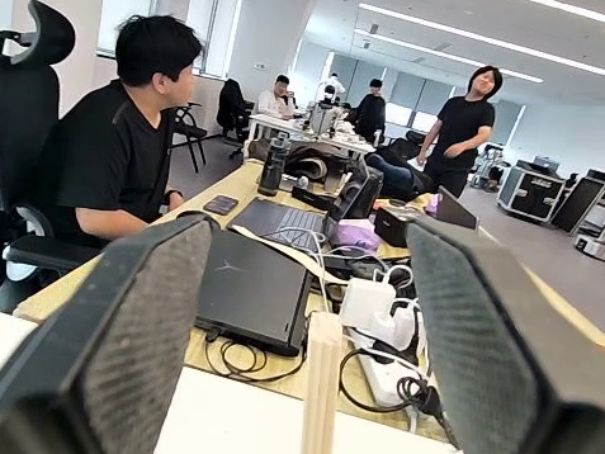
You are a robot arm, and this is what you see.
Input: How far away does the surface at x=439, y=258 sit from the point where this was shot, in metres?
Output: 0.081 metres
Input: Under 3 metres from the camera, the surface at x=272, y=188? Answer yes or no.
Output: Yes
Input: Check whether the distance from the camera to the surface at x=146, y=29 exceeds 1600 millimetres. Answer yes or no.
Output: No
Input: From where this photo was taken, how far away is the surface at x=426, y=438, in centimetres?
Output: 49.1 centimetres
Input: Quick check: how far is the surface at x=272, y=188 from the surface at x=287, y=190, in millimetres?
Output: 171 millimetres
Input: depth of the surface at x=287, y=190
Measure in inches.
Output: 60.6 inches
